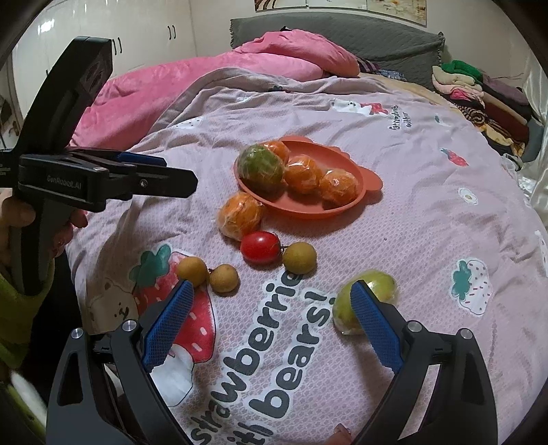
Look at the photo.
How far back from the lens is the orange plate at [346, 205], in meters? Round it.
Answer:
It's roughly 0.18m from the lens.
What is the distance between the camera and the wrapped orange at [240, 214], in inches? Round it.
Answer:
About 7in from the camera.
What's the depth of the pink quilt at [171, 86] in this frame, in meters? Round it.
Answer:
Roughly 0.38m from the viewpoint.
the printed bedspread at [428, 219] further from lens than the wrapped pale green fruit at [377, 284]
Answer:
yep
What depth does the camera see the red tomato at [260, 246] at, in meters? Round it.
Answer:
The red tomato at [260, 246] sits about 0.17m away.
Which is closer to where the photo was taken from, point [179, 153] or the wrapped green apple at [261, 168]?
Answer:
The wrapped green apple at [261, 168] is closer to the camera.
